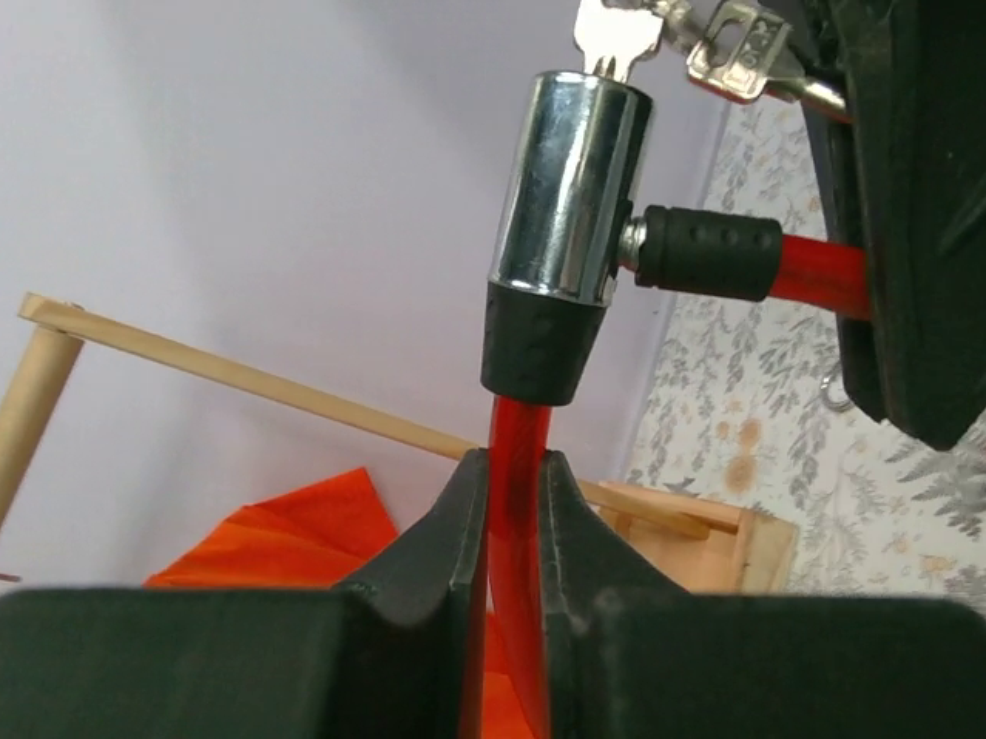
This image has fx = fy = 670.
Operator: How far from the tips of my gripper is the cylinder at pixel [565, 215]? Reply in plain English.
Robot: About 5.8 cm straight-line.
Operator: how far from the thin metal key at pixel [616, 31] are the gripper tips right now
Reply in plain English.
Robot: roughly 8.8 cm
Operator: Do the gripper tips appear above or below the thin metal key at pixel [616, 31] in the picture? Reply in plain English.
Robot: In the picture, the gripper tips are below the thin metal key at pixel [616, 31].
